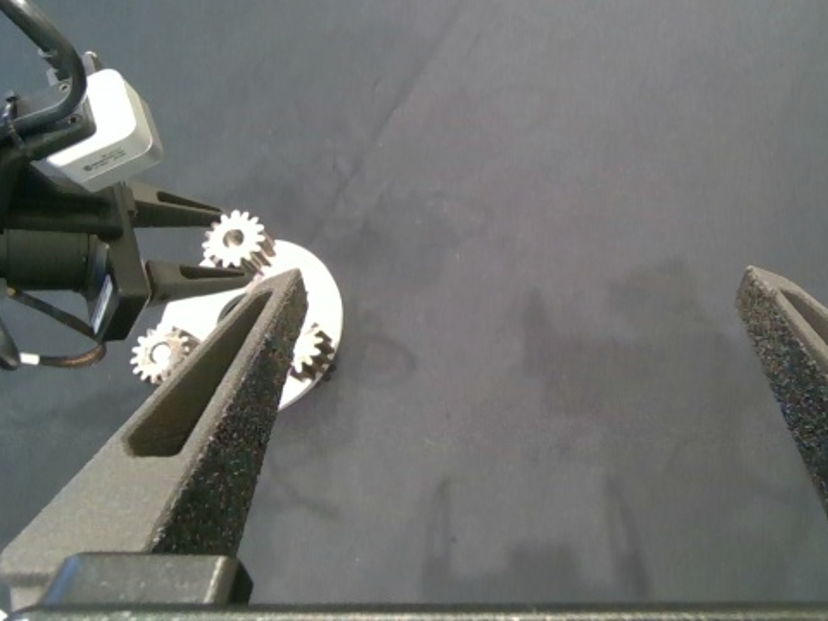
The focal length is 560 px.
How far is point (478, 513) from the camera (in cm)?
35.7
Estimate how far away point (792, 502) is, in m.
0.34
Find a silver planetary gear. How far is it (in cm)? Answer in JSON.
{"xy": [314, 352], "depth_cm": 39.4}
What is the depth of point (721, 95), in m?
0.45
